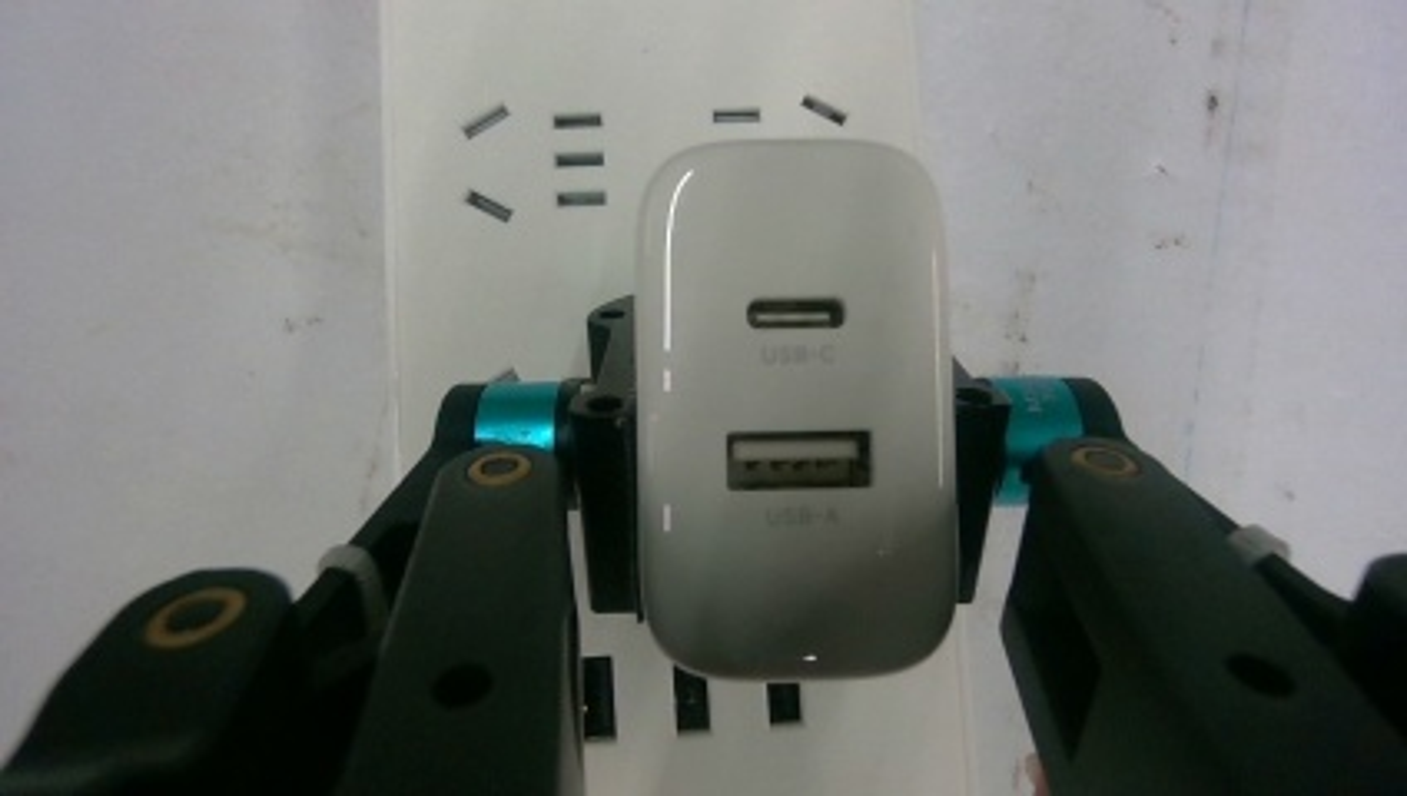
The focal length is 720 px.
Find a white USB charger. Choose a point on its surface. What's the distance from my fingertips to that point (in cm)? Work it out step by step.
Where the fingertips would meet: at (760, 438), depth ≈ 11.2 cm
White USB charger: at (801, 399), depth ≈ 7.6 cm
Forward = object depth - fingertip depth = 7.6 - 11.2 = -3.6 cm
Right of the fingertips ≈ 0.2 cm
Down from the fingertips ≈ -0.6 cm
Total distance = sqrt(forward^2 + right^2 + down^2) = sqrt((-3.6)^2 + 0.2^2 + (-0.6)^2) = 3.7 cm
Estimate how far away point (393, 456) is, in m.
0.14
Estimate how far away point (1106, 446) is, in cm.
8.1
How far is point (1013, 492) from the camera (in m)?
0.09
